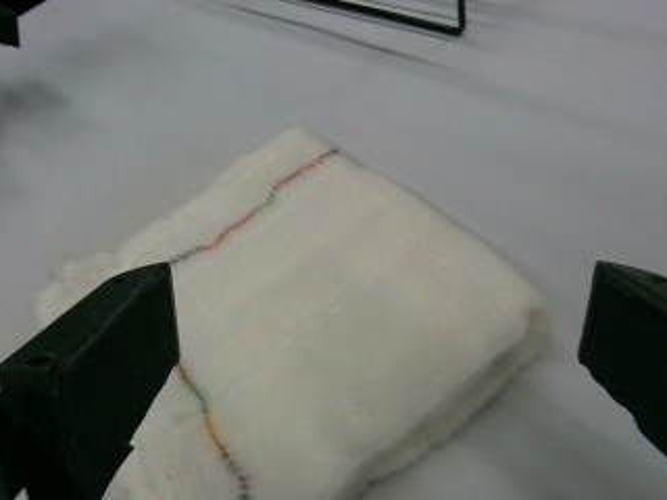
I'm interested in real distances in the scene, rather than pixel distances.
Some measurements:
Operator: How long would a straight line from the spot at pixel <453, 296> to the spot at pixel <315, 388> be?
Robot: About 5.0 cm apart.
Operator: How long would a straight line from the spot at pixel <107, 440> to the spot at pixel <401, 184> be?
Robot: About 15.3 cm apart.
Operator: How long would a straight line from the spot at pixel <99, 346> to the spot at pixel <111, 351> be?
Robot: About 0.3 cm apart.
